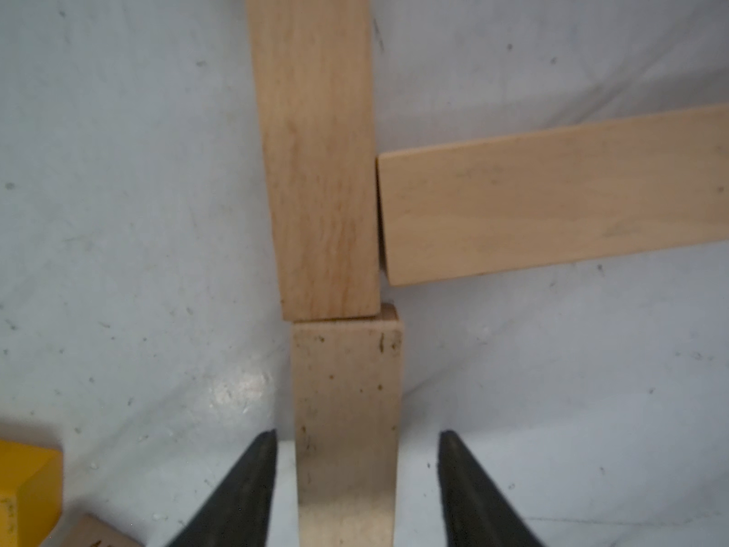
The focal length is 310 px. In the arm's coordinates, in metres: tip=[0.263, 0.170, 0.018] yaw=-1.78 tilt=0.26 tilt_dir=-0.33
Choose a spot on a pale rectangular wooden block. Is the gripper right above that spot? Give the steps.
Pale rectangular wooden block: pixel (347, 374)
Where the gripper would land: (360, 448)
Error right in the image ≈ -0.003 m
Error up in the image ≈ 0.029 m
Image right, in the arm's axes = (cos(yaw), sin(yaw)) = (cos(-1.78), sin(-1.78)) = (-0.208, -0.978)
Image up, in the arm's axes = (-sin(yaw), cos(yaw)) = (0.978, -0.208)
Move = error right × image right + error up × image up = -0.003 × (-0.208, -0.978) + 0.029 × (0.978, -0.208) = (0.029, -0.003) m
Goal = tip + move = (0.263, 0.170) + (0.029, -0.003) = (0.292, 0.167) m
Distance to move = √(0.029² + (-0.003)²) = 0.029 m
Lined up (within 0.02 m)? 0.029 ≥ 0.02, so no
